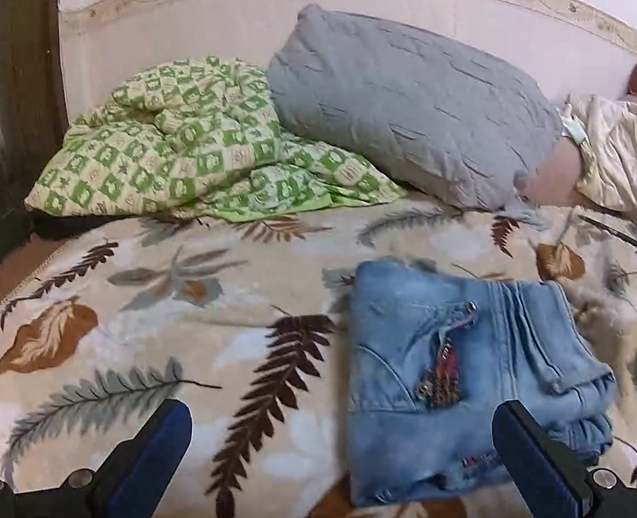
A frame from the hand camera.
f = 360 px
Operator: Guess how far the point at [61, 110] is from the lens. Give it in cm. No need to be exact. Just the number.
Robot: 88
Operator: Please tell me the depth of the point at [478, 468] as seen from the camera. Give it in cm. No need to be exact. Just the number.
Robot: 17
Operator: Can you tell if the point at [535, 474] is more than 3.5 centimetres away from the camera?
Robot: Yes
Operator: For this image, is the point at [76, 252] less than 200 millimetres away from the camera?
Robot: No
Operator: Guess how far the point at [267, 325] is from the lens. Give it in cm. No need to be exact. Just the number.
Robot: 35
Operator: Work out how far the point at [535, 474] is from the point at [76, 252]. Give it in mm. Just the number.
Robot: 614
